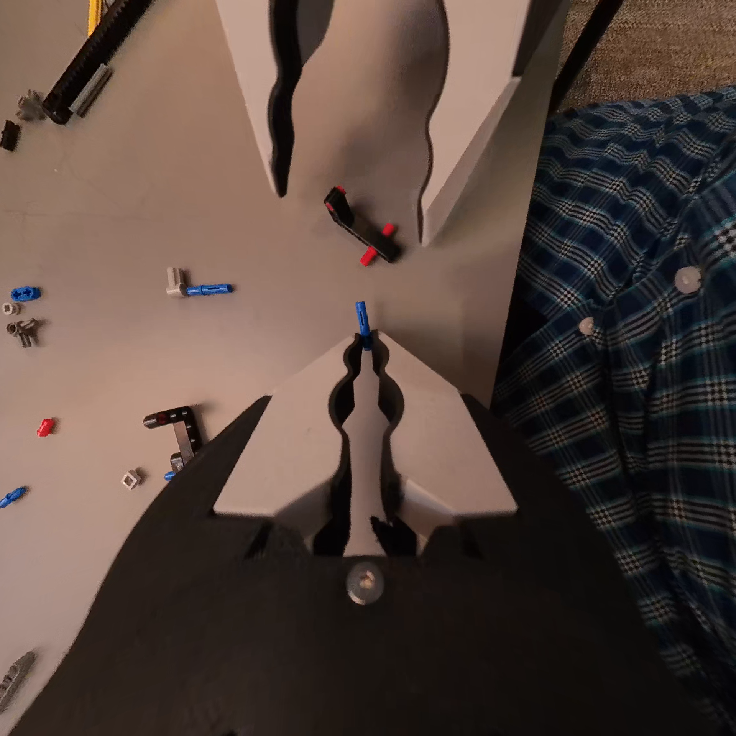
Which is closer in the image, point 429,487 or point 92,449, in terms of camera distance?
point 429,487

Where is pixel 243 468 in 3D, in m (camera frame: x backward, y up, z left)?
(-0.072, -0.023, 0.029)

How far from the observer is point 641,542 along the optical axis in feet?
0.465

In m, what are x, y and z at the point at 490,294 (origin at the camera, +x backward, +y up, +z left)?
(-0.155, 0.037, -0.061)

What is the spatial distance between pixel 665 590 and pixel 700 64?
1.227 metres

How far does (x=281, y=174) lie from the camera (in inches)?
5.50

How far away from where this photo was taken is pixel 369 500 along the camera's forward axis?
0.166 m

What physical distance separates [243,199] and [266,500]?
16.6cm

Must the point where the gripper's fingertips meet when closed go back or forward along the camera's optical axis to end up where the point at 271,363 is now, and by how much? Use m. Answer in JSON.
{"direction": "forward", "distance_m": 0.019}

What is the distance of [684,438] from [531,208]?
0.489 feet

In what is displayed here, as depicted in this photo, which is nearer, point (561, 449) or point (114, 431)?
point (561, 449)

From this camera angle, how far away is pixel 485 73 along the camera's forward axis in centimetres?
8.7

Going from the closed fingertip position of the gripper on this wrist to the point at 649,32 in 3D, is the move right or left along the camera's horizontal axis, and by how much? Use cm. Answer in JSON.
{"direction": "right", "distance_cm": 68.6}

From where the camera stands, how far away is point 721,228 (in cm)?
10.0

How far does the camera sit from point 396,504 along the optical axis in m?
0.072

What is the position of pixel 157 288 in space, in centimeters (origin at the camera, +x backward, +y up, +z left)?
(-17.8, 4.6, 12.1)

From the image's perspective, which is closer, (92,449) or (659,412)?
(659,412)

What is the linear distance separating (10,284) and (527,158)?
0.304 m

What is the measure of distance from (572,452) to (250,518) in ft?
0.527

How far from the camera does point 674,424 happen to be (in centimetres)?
11.9

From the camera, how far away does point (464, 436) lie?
8.0 cm

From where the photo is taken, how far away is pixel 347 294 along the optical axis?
0.164 meters

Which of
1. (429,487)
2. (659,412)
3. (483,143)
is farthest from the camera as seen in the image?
(659,412)

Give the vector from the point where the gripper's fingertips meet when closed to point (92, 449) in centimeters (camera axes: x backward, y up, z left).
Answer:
(-3.5, -6.5, 16.7)

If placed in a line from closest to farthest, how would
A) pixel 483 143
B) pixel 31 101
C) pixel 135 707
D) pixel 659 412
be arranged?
pixel 135 707 < pixel 483 143 < pixel 659 412 < pixel 31 101

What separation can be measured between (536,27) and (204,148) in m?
0.166

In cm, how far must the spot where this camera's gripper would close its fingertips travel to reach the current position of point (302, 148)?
10.8
